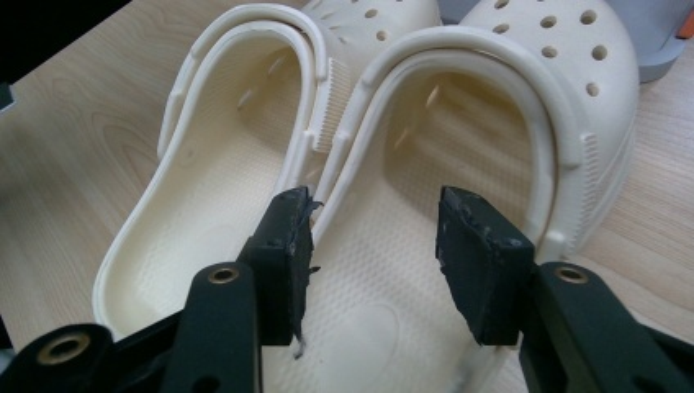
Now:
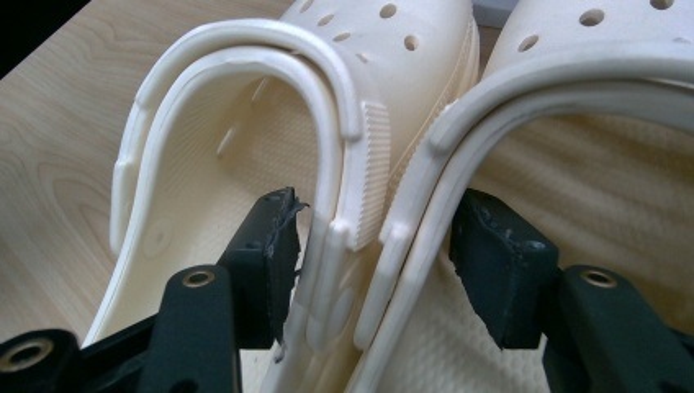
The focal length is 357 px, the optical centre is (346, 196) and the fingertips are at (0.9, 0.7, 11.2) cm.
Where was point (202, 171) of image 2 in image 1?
[226, 114]
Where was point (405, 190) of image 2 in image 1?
[348, 110]
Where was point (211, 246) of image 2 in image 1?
[225, 170]
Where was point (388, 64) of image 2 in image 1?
[361, 47]
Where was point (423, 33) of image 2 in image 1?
[391, 30]
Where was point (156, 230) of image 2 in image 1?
[188, 147]
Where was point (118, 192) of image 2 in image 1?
[169, 113]
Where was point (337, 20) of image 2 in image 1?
[335, 17]
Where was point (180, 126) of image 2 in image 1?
[216, 73]
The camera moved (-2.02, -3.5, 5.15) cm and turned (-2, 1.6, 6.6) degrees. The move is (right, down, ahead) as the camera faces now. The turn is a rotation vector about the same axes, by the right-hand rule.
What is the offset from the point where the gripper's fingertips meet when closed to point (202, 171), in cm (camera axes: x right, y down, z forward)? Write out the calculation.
Match in image 1: (226, 114)
Lens distortion: small
Corrected for the turn = (226, 114) rotated by (2, -1.6, -6.6) degrees = (204, 115)
Parallax in y = 115 - 171 = -56 px
Pixels from centre = 115 - 196 = -81 px
Depth = (focal length * move down - pixels from centre * move ahead) / parallax = (357 * (-3.5) - (-81) * 5.15) / (-56) = (-1249.5 - (-417.15)) / (-56) = -832.35 / (-56) = 14.9 cm
Right of the camera = (x - centre x) * depth / focal length = (202 - 346) * 14.9 / 357 = -6.0 cm
Down from the camera = (y - centre y) * depth / focal length = (171 - 196) * 14.9 / 357 = -1.0 cm
From the fingertips = (right, down, depth) - fingertips = (-6.0, -1.0, 14.9) - (0.9, 0.7, 11.2) = (-6.9, -1.7, 3.7) cm
Is that point where the fingertips would close? no
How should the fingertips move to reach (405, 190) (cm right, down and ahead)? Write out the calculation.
Match in image 1: (348, 110)
Lens distortion: small
Corrected for the turn = (348, 110) rotated by (2, -1.6, -6.6) degrees = (327, 98)
Parallax in y = 98 - 190 = -92 px
Pixels from centre = 98 - 196 = -98 px
Depth = (focal length * move down - pixels from centre * move ahead) / parallax = (357 * (-3.5) - (-98) * 5.15) / (-92) = (-1249.5 - (-504.7)) / (-92) = -744.8 / (-92) = 8.1 cm
Right of the camera = (x - centre x) * depth / focal length = (405 - 346) * 8.1 / 357 = 1.3 cm
Down from the camera = (y - centre y) * depth / focal length = (190 - 196) * 8.1 / 357 = -0.1 cm
From the fingertips = (right, down, depth) - fingertips = (1.3, -0.1, 8.1) - (0.9, 0.7, 11.2) = (0.4, -0.8, -3.1) cm
Is that point where the fingertips would close? maybe
